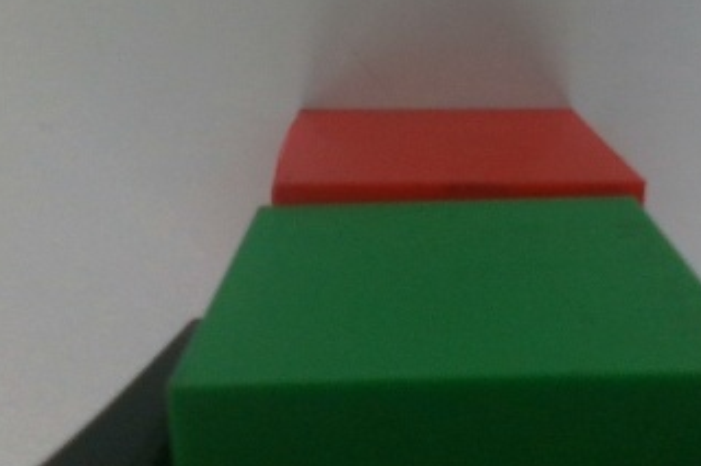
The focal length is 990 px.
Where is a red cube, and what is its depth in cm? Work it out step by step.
Pixel: (454, 158)
Endpoints: (278, 157), (613, 152)
Size in the image = √((613 - 278)² + (157 - 152)²) = 335 px
True size ≈ 5.0 cm
Depth = focal length · true size / size in the image = 990 · 5.0 / 335 = 14.8 cm
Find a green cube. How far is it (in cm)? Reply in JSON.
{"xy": [467, 348], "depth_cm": 8.7}
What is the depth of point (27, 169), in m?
0.170
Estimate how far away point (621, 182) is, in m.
0.140
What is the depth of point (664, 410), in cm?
8.5
